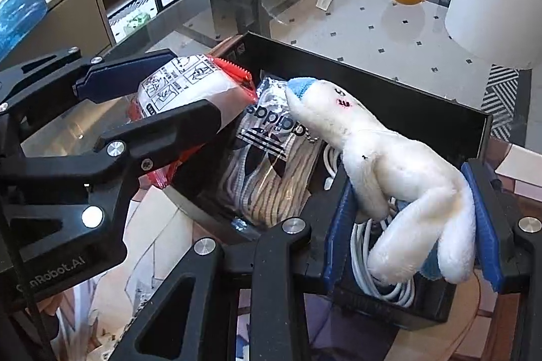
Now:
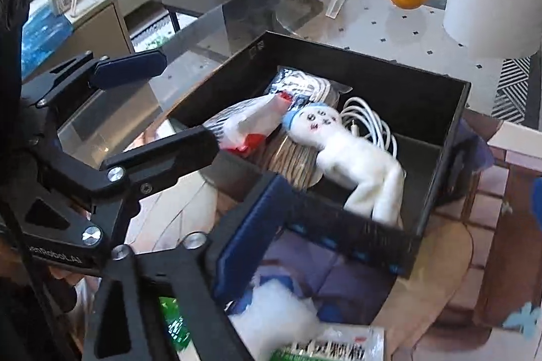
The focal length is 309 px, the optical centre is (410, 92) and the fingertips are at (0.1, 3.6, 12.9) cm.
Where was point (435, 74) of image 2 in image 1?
[452, 103]
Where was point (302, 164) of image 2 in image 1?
[290, 198]
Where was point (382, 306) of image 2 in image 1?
[384, 359]
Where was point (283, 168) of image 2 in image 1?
[267, 203]
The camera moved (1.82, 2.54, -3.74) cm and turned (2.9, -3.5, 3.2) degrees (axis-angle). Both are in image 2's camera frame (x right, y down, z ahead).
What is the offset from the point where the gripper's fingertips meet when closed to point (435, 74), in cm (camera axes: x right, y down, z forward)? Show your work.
Match in image 1: (452, 103)
Lens distortion: small
With the camera's turn undone = (452, 103) rotated by (-2.9, 3.5, -3.2) degrees = (473, 116)
Shift in y = 116 − 74 = 42 px
Pixels from centre = 116 − 92 = 24 px
Depth = (focal length × move down − pixels from centre × move ahead) ÷ shift = (309 × 2.54 − 24 × (-3.74)) ÷ 42 = (784.86 − (-89.76)) ÷ 42 = 874.62 ÷ 42 = 20.8 cm
Right of the camera = (x − centre x) × depth ÷ focal length = (435 − 410) × 20.8 ÷ 309 = 1.7 cm
Down from the camera = (y − centre y) × depth ÷ focal length = (74 − 92) × 20.8 ÷ 309 = -1.2 cm
Offset = (right, down, depth) − fingertips = (1.7, -1.2, 20.8) − (0.1, 3.6, 12.9) = (1.6, -4.8, 7.9) cm
Between the fingers? no
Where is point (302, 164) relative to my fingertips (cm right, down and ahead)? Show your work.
Match in image 1: (290, 198)
Lens distortion: too large to triangulate
Depth by eye ≈ 19.4 cm
Right of the camera ≈ -7.3 cm
Down from the camera ≈ 4.8 cm
Offset = (right, down, depth) − fingertips = (-7.3, 4.8, 19.4) − (0.1, 3.6, 12.9) = (-7.4, 1.2, 6.5) cm
Between the fingers? no
